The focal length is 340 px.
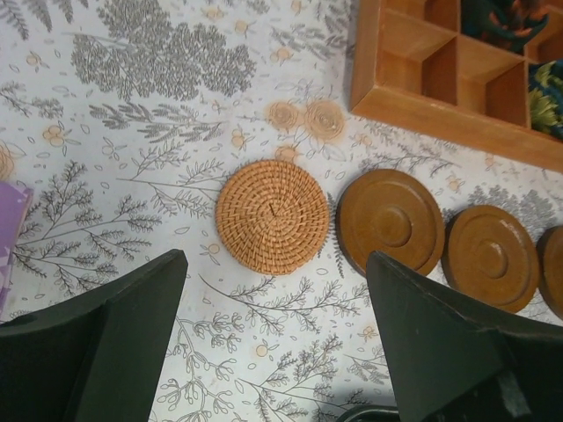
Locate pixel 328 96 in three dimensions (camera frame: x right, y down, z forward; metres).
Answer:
(0.044, -0.118, 0.338)

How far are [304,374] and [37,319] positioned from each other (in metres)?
0.236

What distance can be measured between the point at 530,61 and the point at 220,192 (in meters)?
0.355

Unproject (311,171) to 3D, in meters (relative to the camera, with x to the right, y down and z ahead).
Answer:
(0.026, -0.040, 0.316)

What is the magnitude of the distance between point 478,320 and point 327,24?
0.361 meters

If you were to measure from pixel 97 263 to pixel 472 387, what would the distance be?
0.255m

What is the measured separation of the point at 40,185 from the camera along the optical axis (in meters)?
0.254

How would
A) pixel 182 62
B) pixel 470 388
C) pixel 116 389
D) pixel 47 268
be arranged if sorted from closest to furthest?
pixel 470 388 → pixel 116 389 → pixel 47 268 → pixel 182 62

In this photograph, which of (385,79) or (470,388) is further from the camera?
(385,79)

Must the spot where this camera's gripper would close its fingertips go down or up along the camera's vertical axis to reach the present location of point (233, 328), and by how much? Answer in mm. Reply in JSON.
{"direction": "down", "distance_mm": 70}

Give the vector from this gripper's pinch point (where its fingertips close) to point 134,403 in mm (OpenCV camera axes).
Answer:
(-41, 37, -49)

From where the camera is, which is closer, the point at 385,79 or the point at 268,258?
the point at 268,258

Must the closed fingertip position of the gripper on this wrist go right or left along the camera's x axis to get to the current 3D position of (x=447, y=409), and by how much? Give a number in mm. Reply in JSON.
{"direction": "right", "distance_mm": 42}

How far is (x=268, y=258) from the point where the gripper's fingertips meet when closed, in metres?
0.134

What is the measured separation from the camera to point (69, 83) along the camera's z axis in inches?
10.83

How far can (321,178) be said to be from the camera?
0.317 m

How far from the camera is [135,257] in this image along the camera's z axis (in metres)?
0.261

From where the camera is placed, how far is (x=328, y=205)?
31.3 cm

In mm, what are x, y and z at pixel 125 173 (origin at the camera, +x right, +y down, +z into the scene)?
(-126, -34, 272)

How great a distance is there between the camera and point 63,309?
0.278 feet

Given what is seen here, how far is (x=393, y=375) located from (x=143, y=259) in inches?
8.12

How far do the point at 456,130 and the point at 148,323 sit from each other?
1.119 ft

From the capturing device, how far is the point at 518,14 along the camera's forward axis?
0.353 m

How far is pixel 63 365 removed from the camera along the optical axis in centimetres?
6.8

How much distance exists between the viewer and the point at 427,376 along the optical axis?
0.293 ft

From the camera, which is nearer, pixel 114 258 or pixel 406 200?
pixel 114 258

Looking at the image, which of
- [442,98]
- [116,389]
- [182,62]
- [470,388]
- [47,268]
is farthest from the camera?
[442,98]
